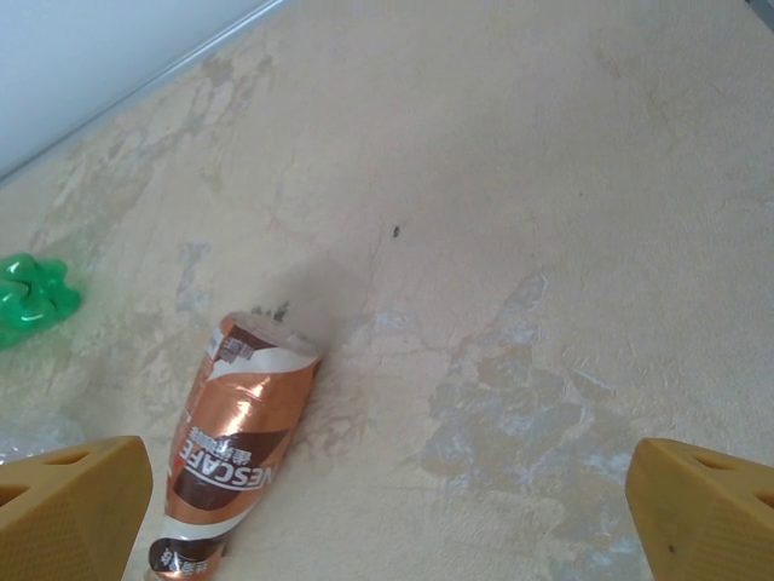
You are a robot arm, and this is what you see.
Q: fingertips to the green bottle located at (36, 297), forward component along the gripper's axis only?
A: 24.2 centimetres
Q: Depth of the copper snack bag located at (259, 368) from the viewer?
A: 22.8 centimetres
Q: Left or right: which way must the jaws travel to line up with the copper snack bag located at (259, 368)?
A: Left
